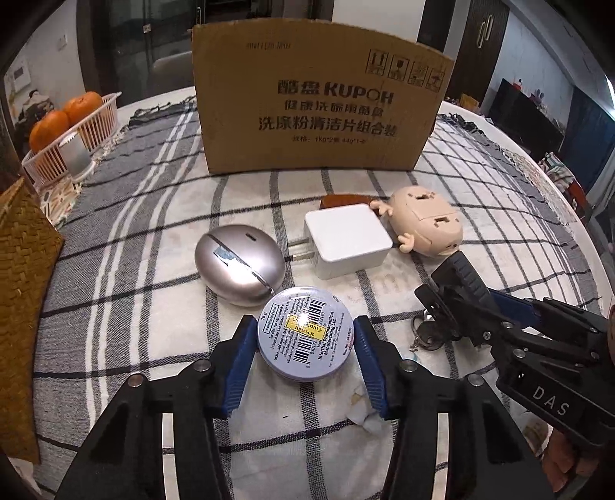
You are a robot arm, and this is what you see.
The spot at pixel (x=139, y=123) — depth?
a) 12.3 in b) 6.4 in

a

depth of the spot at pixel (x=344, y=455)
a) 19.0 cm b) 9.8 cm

b

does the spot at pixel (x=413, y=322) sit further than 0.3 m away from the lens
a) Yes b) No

b

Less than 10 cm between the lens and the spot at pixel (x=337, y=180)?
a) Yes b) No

b

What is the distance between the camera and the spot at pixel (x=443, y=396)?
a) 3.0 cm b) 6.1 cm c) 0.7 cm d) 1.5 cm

b

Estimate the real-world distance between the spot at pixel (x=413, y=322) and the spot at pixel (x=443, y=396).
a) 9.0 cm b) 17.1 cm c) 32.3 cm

a

